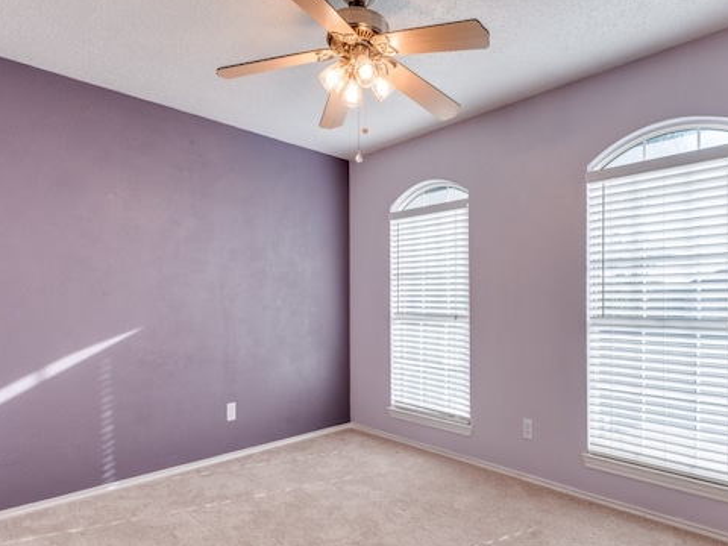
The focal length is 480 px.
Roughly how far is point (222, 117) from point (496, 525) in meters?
3.39

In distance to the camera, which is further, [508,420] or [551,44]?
[508,420]

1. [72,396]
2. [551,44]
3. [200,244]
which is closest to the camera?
[551,44]

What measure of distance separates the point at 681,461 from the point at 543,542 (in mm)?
896

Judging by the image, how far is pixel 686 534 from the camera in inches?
89.3

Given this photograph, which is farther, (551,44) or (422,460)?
(422,460)

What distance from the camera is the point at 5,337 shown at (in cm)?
294

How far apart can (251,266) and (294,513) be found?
2.03m

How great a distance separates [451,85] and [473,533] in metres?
2.67

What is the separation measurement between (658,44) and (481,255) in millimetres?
1639

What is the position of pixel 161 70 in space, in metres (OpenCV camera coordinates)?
(-1.19, -1.20, 3.09)

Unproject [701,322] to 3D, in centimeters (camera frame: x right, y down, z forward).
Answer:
(179, 26, 237)

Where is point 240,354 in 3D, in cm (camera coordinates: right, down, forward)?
(-99, 67, 395)

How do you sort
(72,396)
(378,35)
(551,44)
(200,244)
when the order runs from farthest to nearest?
(200,244) → (72,396) → (551,44) → (378,35)

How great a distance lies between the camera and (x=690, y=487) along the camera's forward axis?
2317 mm

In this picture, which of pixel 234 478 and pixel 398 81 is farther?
pixel 234 478

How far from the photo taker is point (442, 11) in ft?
7.71

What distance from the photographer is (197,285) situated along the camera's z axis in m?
3.76

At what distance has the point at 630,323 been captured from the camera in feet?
8.75

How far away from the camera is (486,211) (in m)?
3.50

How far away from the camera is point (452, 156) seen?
3.79m

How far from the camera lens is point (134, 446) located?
3.35 meters

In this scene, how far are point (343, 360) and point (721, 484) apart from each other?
3154mm
